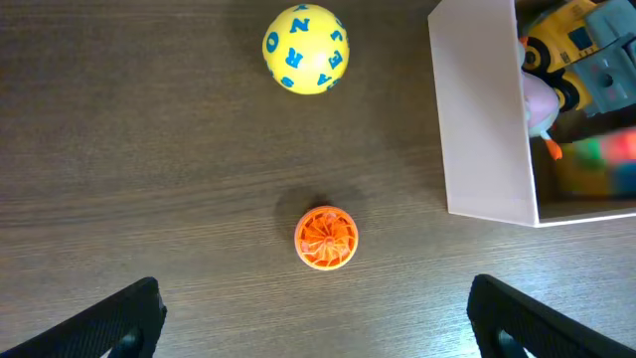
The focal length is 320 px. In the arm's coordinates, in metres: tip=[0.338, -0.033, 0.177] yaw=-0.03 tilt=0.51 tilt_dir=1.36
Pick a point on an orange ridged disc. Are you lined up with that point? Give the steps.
Orange ridged disc: pixel (325, 238)
Where the gripper would land: (296, 231)
Error right in the image ≈ 0.023 m
Error up in the image ≈ -0.004 m
Image right, in the arm's axes = (cos(yaw), sin(yaw)) = (cos(-0.03), sin(-0.03)) = (1.000, -0.030)
Image up, in the arm's axes = (-sin(yaw), cos(yaw)) = (0.030, 1.000)
Move = error right · image right + error up · image up = 0.023 · (1.000, -0.030) + (-0.004) · (0.030, 1.000) = (0.023, -0.005) m
Target = tip + move = (0.338, -0.033) + (0.023, -0.005) = (0.361, -0.038) m
Length of the move = √(0.023² + (-0.005)²) = 0.024 m
Lined up (within 0.02 m)? 0.024 ≥ 0.02, so no
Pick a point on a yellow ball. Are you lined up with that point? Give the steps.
Yellow ball: pixel (305, 41)
Where the gripper would land: (296, 231)
Error right in the image ≈ 0.004 m
Error up in the image ≈ 0.136 m
Image right, in the arm's axes = (cos(yaw), sin(yaw)) = (cos(-0.03), sin(-0.03)) = (1.000, -0.030)
Image up, in the arm's axes = (-sin(yaw), cos(yaw)) = (0.030, 1.000)
Move = error right · image right + error up · image up = 0.004 · (1.000, -0.030) + 0.136 · (0.030, 1.000) = (0.008, 0.136) m
Target = tip + move = (0.338, -0.033) + (0.008, 0.136) = (0.346, 0.103) m
Length of the move = √(0.008² + 0.136²) = 0.136 m
Lined up (within 0.02 m)? 0.136 ≥ 0.02, so no
